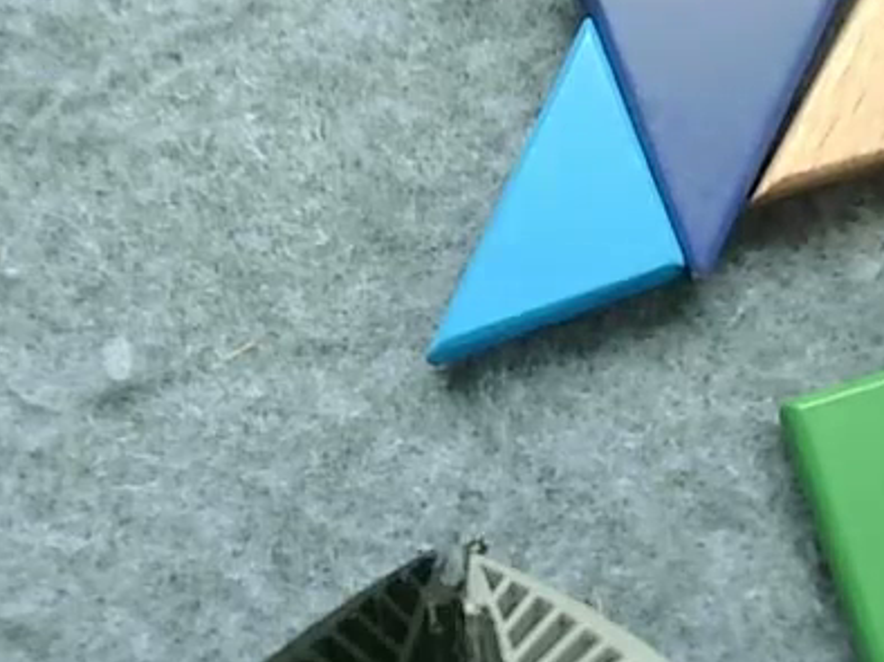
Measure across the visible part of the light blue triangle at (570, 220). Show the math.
Physical span ~ 2.4 cm
Opposite edges: (504, 189), (679, 272)
Apparent span = sqrt((679 - 504)**2 + (272 - 189)**2) = 194 px
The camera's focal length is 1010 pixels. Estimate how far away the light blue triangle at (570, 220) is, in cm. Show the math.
Distance from the camera = focal length * physical span / apparent span = 1010 * 2.4 / 194 = 12.5 cm
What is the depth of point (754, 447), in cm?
13.1
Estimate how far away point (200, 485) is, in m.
0.138
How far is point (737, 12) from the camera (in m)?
0.124
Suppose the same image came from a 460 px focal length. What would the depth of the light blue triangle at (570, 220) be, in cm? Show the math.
Distance from the camera = focal length * physical span / apparent span = 460 * 2.4 / 194 = 5.7 cm
